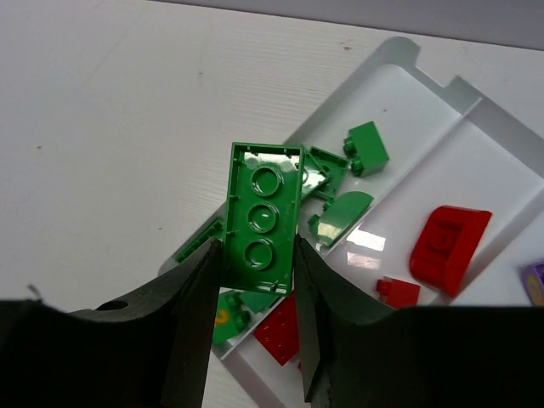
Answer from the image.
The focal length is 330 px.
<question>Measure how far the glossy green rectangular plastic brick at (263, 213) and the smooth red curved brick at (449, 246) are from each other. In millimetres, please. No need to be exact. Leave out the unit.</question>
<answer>150</answer>
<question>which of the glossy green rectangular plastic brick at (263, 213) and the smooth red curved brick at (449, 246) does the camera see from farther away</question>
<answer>smooth red curved brick</answer>
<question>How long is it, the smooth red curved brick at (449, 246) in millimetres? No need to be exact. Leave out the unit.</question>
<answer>59</answer>
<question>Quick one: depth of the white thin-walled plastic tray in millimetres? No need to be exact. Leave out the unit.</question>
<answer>242</answer>
